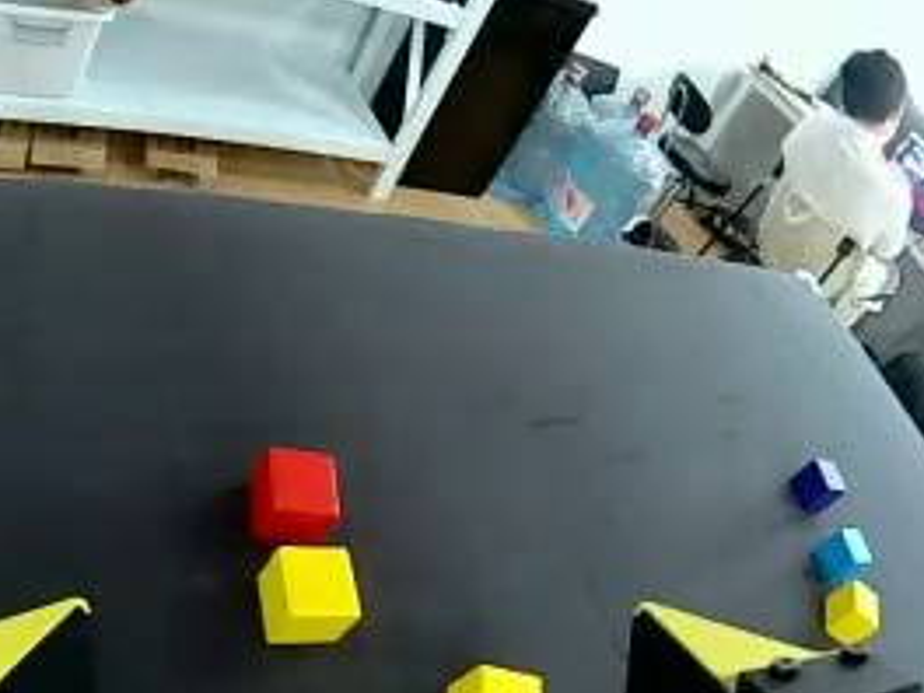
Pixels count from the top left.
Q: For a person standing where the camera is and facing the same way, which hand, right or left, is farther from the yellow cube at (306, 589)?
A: Right
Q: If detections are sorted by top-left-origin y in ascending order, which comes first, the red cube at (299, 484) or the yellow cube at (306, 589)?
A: The red cube
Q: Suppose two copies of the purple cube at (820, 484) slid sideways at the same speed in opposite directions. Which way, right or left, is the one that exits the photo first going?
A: Right
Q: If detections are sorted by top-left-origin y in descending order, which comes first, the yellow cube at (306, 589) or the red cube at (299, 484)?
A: The yellow cube
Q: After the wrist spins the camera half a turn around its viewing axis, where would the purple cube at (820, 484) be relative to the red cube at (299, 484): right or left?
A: Left
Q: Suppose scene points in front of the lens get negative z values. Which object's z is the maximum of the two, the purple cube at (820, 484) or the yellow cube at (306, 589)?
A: The yellow cube
